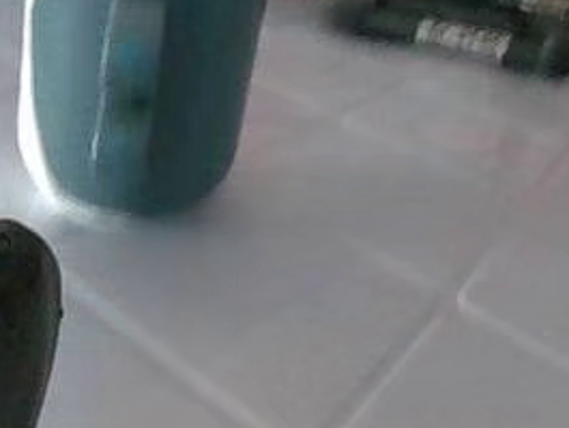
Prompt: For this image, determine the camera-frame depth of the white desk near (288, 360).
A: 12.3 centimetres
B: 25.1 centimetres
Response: B

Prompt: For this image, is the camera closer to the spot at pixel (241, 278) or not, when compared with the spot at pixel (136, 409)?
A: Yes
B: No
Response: B

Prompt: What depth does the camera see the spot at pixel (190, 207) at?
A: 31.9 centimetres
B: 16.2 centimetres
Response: A

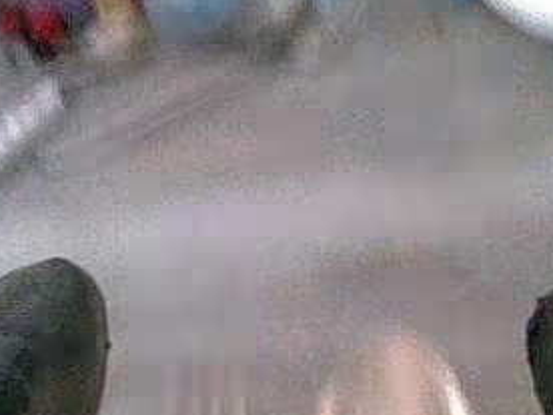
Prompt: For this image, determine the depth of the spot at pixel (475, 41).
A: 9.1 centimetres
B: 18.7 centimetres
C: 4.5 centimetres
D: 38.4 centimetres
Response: D

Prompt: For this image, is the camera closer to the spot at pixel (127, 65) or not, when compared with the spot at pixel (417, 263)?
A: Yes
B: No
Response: B

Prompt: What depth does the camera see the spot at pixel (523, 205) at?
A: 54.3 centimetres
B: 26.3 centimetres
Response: B

